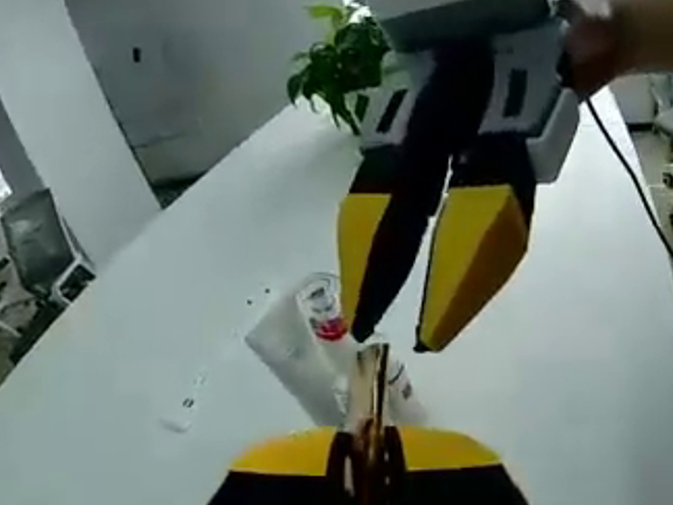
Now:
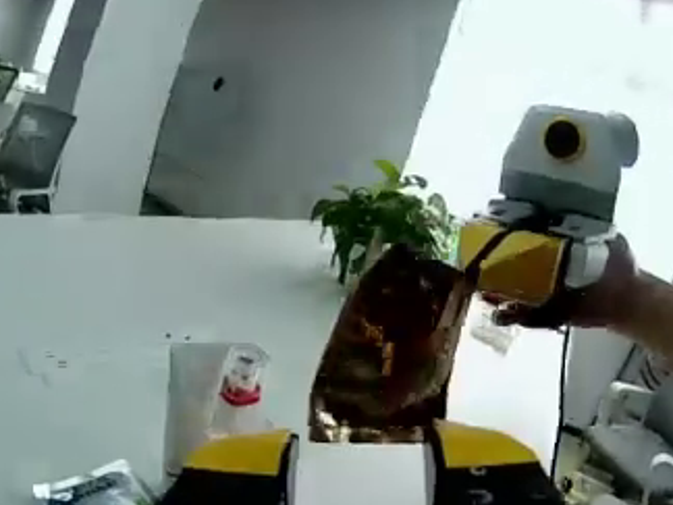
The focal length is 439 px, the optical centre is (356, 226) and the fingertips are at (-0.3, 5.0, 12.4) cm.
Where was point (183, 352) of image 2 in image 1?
[259, 333]
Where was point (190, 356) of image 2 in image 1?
[266, 333]
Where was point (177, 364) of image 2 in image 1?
[261, 347]
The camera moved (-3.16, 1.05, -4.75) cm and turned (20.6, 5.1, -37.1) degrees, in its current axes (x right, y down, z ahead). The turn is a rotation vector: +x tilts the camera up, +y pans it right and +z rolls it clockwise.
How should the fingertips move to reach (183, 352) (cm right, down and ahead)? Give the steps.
Match in image 1: (259, 333)
Lens distortion: too large to triangulate
Estimated depth ≈ 32.6 cm
Right of the camera ≈ -14.0 cm
Down from the camera ≈ 10.2 cm
From the fingertips = (right, down, depth) - fingertips = (-14.0, 10.2, 32.6) - (-0.3, 5.0, 12.4) = (-13.7, 5.2, 20.2) cm
Is that point where the fingertips would close? no
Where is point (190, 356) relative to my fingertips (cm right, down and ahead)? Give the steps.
Match in image 1: (266, 333)
Lens distortion: too large to triangulate
Estimated depth ≈ 33.0 cm
Right of the camera ≈ -13.6 cm
Down from the camera ≈ 10.6 cm
From the fingertips = (right, down, depth) - fingertips = (-13.6, 10.6, 33.0) - (-0.3, 5.0, 12.4) = (-13.3, 5.6, 20.6) cm
Is that point where the fingertips would close? no
